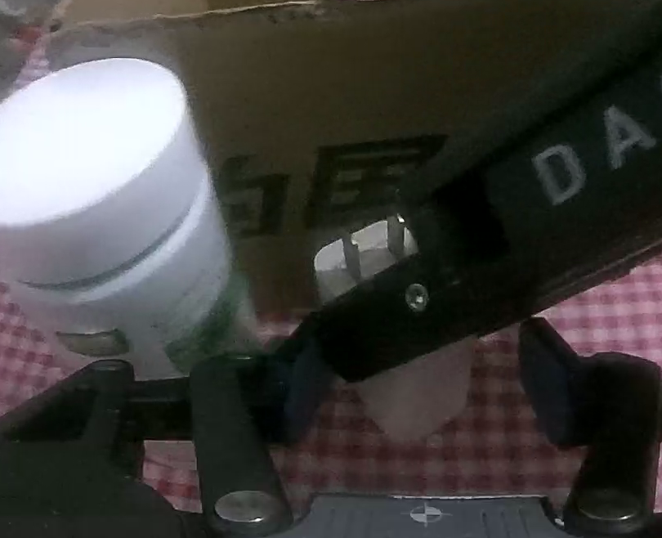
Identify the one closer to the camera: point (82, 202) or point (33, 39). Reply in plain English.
Point (82, 202), by the look of it.
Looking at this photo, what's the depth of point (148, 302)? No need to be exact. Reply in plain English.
12 centimetres or so.
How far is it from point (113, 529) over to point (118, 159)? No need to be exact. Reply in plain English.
About 7 centimetres, straight-line.
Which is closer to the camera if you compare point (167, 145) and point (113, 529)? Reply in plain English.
Looks like point (113, 529).
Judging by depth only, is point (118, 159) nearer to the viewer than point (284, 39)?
Yes.
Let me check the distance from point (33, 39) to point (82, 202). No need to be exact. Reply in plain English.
Somewhere around 117 centimetres.
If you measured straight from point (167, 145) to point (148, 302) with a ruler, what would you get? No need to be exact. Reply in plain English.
It comes to 3 centimetres.
